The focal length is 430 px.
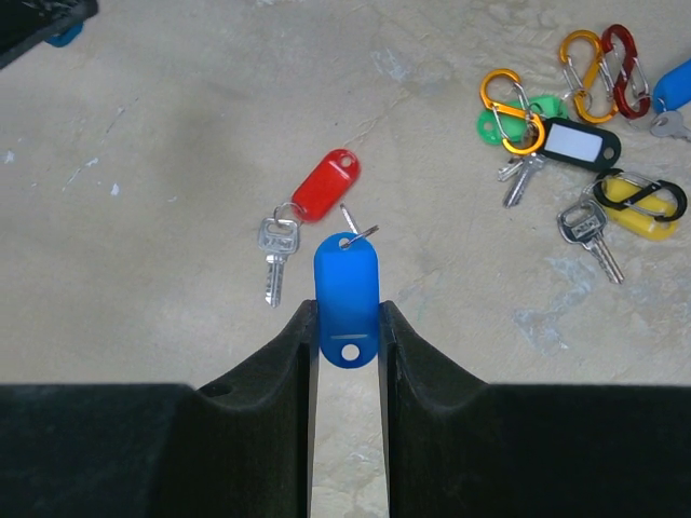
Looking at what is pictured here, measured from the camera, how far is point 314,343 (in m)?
0.10

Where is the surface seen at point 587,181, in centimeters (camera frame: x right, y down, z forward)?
(13.4, -4.7, 23.9)

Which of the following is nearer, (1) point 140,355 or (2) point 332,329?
(2) point 332,329

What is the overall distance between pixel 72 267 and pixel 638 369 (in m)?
0.35

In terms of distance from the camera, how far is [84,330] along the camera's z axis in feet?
0.89

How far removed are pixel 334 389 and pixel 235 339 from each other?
0.07m

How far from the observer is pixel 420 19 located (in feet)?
0.78

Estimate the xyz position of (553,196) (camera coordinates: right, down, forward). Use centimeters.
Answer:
(11.5, -3.9, 24.1)

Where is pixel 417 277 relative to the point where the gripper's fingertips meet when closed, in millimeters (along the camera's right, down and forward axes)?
(39, -8, 102)

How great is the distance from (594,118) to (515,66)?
0.170 ft

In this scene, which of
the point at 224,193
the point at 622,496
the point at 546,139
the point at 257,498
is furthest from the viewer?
the point at 224,193

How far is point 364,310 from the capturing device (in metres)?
0.15

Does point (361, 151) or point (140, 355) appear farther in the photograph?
point (140, 355)

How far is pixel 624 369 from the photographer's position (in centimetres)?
24.8

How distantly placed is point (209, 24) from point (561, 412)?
11.02 inches

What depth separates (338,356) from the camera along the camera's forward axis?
0.15 metres

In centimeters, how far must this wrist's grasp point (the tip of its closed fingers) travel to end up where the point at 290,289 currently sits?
11.4

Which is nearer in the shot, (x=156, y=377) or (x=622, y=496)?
(x=622, y=496)

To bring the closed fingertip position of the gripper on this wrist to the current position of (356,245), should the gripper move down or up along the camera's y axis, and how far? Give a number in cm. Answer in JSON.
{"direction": "up", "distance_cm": 2.2}

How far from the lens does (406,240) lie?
250mm

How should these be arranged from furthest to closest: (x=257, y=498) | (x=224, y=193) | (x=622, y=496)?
(x=224, y=193)
(x=257, y=498)
(x=622, y=496)

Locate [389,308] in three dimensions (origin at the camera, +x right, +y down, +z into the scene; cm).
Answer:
(1.2, 1.4, 13.5)

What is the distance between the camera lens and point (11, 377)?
27.7cm

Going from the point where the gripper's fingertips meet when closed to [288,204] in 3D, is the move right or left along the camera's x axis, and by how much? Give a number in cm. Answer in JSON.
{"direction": "left", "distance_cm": 3.6}

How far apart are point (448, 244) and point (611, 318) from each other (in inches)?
4.12

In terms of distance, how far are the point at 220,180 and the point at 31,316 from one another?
6.11 inches

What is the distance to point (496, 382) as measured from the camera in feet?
0.83
